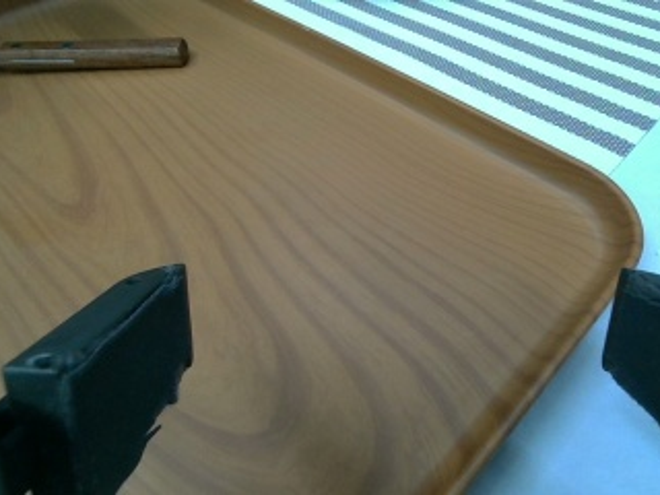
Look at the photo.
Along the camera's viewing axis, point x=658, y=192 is 6.7 inches out.
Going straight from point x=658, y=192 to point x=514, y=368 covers 4.1 inches.
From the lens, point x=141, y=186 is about 7.5 inches away.
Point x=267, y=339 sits 5.6 inches from the camera.
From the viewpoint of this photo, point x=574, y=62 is 9.0 inches away.
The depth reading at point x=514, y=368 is 5.1 inches.
